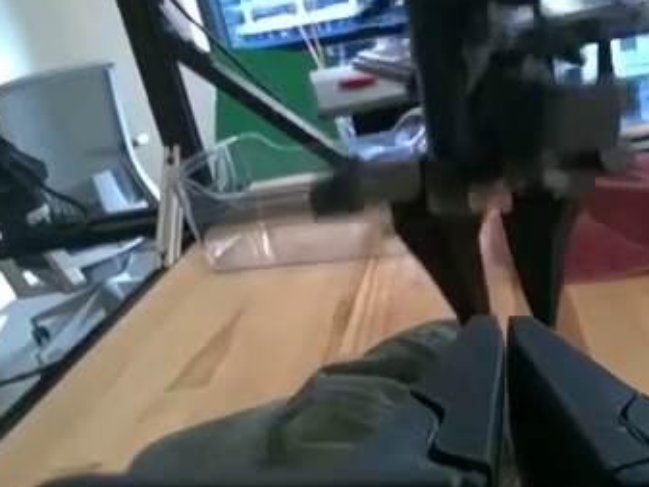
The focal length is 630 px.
Which is farther from the spot the photo was taken from, the spot at (x=440, y=441) or the spot at (x=264, y=191)?
Answer: the spot at (x=264, y=191)
In this picture, how far from the camera is the spot at (x=634, y=287) (centimeters)? No need to be exact.
Answer: around 44 centimeters
Work out how far the spot at (x=212, y=299) is from the camera's viewpoint. (in centimeters) No need to be exact.
Answer: around 61 centimeters
Tell me the distance from the camera to the spot at (x=64, y=212). (in centimeters) No need to be exact.
Answer: around 92 centimeters
What distance separates the spot at (x=634, y=287) from the spot at (x=2, y=326) (centimeters)? No need to be exact.
Answer: around 306 centimeters
Taking the spot at (x=318, y=164) as the closer one, how much farther is the spot at (x=2, y=326) (centimeters)? No need to be exact.
Answer: around 227 centimeters
Distance, the spot at (x=440, y=441) to the spot at (x=264, y=191) (centimeters)? No need to be exact.
Answer: around 61 centimeters
